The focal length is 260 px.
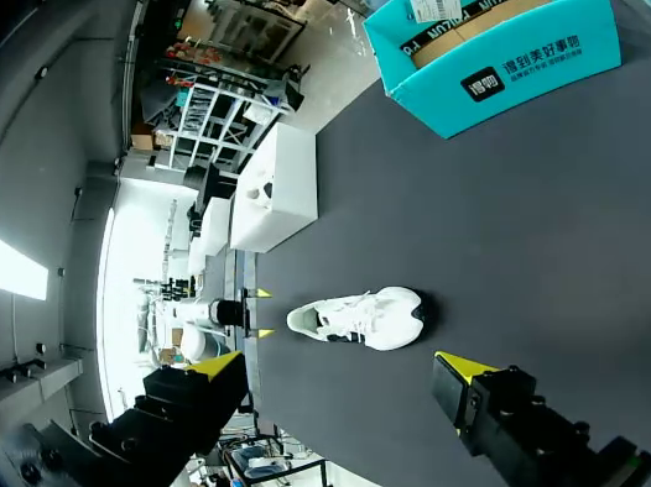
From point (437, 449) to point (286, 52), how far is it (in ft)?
19.028

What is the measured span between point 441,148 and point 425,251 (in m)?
0.190

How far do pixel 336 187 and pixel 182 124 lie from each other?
3.778 metres

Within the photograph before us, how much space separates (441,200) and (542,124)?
0.225 m

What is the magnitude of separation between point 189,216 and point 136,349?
3.300m

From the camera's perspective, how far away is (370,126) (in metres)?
0.586

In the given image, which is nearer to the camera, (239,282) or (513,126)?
(513,126)

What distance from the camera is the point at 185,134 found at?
3.447 meters

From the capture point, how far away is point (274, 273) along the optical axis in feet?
2.984

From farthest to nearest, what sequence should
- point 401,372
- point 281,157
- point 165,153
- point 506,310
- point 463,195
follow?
point 165,153, point 281,157, point 401,372, point 463,195, point 506,310

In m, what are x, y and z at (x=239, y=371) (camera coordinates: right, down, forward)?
(-0.039, 0.056, 0.101)

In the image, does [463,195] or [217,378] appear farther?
[463,195]

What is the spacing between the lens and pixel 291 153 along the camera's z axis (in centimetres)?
72.1

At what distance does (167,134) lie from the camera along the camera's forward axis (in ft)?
10.856

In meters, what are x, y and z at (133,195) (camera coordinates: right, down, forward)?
(-3.706, -0.983, 3.945)

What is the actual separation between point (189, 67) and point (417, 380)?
3.637m

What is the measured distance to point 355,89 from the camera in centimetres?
209.1

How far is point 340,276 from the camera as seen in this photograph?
0.597 metres

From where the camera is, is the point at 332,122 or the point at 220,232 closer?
the point at 332,122

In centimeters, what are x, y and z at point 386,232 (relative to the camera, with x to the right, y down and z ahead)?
(11.9, -2.1, 49.9)

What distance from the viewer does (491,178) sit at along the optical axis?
329mm

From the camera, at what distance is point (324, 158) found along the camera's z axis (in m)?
0.733

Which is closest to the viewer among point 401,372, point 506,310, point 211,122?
point 506,310
